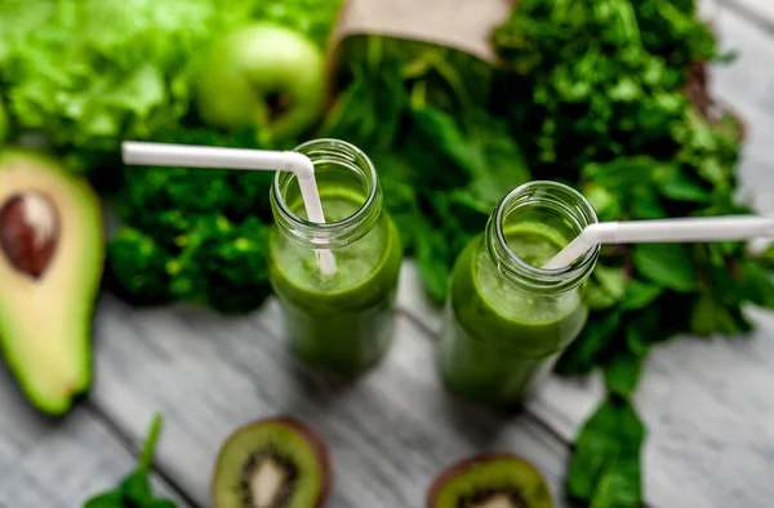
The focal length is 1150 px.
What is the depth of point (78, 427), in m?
0.624
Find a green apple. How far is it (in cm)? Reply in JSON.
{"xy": [262, 81], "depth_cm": 64.6}
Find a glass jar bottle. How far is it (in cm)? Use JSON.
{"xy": [357, 250], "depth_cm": 54.8}
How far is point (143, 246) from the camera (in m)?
0.625
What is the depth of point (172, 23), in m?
0.642
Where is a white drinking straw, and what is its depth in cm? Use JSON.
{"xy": [238, 161], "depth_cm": 47.8}
